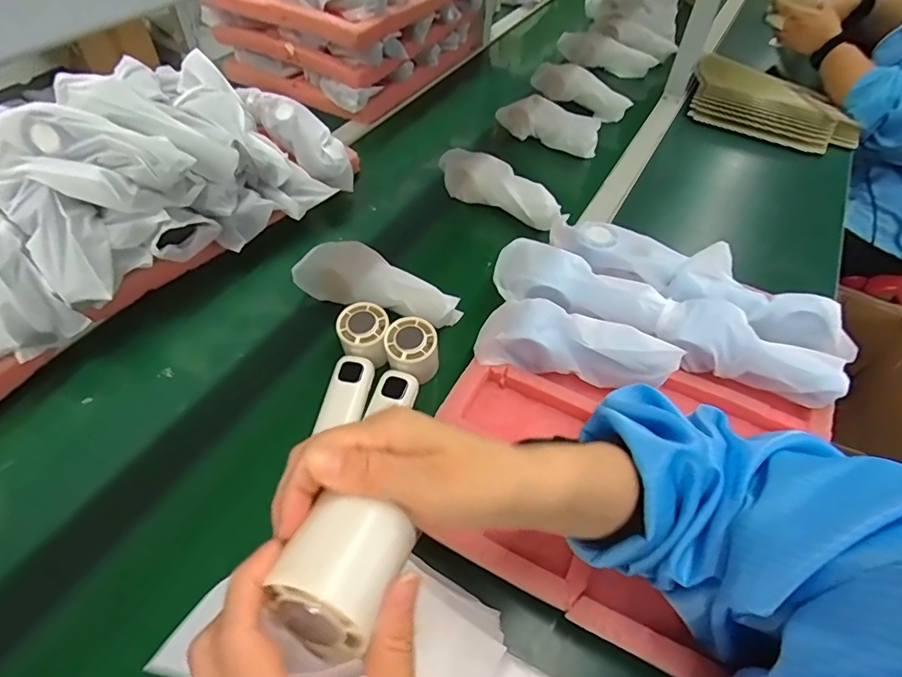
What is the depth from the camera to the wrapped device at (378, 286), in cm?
58.7
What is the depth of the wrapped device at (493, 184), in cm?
70.9
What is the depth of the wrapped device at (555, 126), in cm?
84.0
